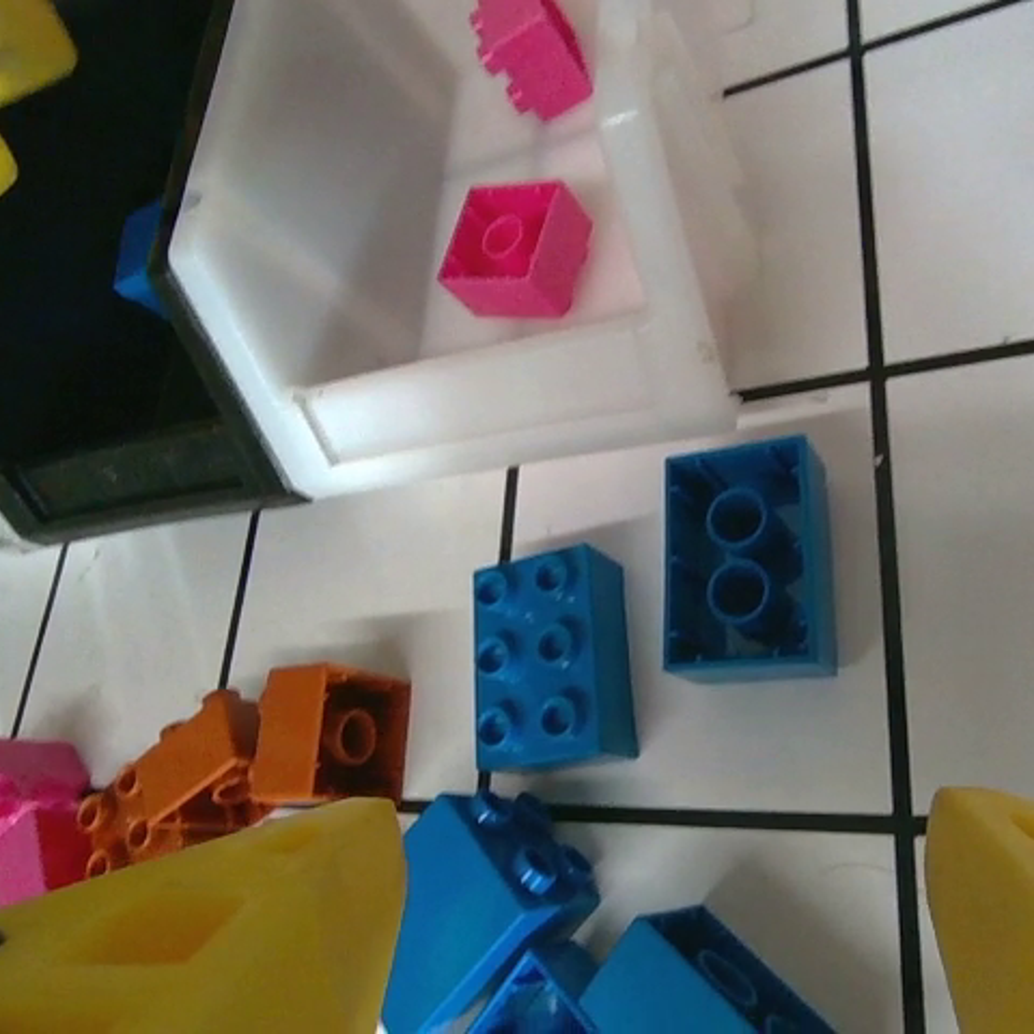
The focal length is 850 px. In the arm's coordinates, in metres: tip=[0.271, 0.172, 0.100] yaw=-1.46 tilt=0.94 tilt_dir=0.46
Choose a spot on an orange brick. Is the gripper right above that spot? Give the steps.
Orange brick: at (332, 722)
Where the gripper would land: (853, 858)
Error right in the image ≈ -0.116 m
Error up in the image ≈ 0.033 m
Image right, in the arm's axes = (cos(yaw), sin(yaw)) = (cos(-1.46), sin(-1.46)) = (0.111, -0.994)
Image up, in the arm's axes = (-sin(yaw), cos(yaw)) = (0.994, 0.111)
Move = error right * image right + error up * image up = -0.116 * (0.111, -0.994) + 0.033 * (0.994, 0.111) = (0.020, 0.119) m
New position = tip + move = (0.271, 0.172) + (0.020, 0.119) = (0.291, 0.291) m
Distance to move = sqrt(0.020^2 + 0.119^2) = 0.121 m
Lined up (within 0.02 m)? 0.121 >= 0.02, so no
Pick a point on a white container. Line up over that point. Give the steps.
White container: at (356, 117)
Where the gripper would land: (853, 858)
Error right in the image ≈ -0.111 m
Error up in the image ≈ 0.204 m
Image right, in the arm's axes = (cos(yaw), sin(yaw)) = (cos(-1.46), sin(-1.46)) = (0.111, -0.994)
Image up, in the arm's axes = (-sin(yaw), cos(yaw)) = (0.994, 0.111)
Move = error right * image right + error up * image up = -0.111 * (0.111, -0.994) + 0.204 * (0.994, 0.111) = (0.190, 0.133) m
New position = tip + move = (0.271, 0.172) + (0.190, 0.133) = (0.461, 0.305) m
Distance to move = sqrt(0.190^2 + 0.133^2) = 0.232 m
Lined up before the move (within 0.02 m)? 0.232 >= 0.02, so no
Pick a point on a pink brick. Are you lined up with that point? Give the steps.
Pink brick: at (520, 242)
Where the gripper would land: (853, 858)
Error right in the image ≈ -0.065 m
Error up in the image ≈ 0.154 m
Image right, in the arm's axes = (cos(yaw), sin(yaw)) = (cos(-1.46), sin(-1.46)) = (0.111, -0.994)
Image up, in the arm's axes = (-sin(yaw), cos(yaw)) = (0.994, 0.111)
Move = error right * image right + error up * image up = -0.065 * (0.111, -0.994) + 0.154 * (0.994, 0.111) = (0.146, 0.082) m
New position = tip + move = (0.271, 0.172) + (0.146, 0.082) = (0.417, 0.254) m
Distance to move = sqrt(0.146^2 + 0.082^2) = 0.167 m
Lined up (within 0.02 m)? 0.167 >= 0.02, so no
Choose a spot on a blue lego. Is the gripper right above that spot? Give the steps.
Blue lego: at (750, 550)
Where the gripper would land: (853, 858)
Error right in the image ≈ -0.010 m
Error up in the image ≈ 0.058 m
Image right, in the arm's axes = (cos(yaw), sin(yaw)) = (cos(-1.46), sin(-1.46)) = (0.111, -0.994)
Image up, in the arm's axes = (-sin(yaw), cos(yaw)) = (0.994, 0.111)
Move = error right * image right + error up * image up = -0.010 * (0.111, -0.994) + 0.058 * (0.994, 0.111) = (0.057, 0.016) m
New position = tip + move = (0.271, 0.172) + (0.057, 0.016) = (0.328, 0.188) m
Distance to move = sqrt(0.057^2 + 0.016^2) = 0.059 m
Lined up (within 0.02 m)? 0.059 >= 0.02, so no
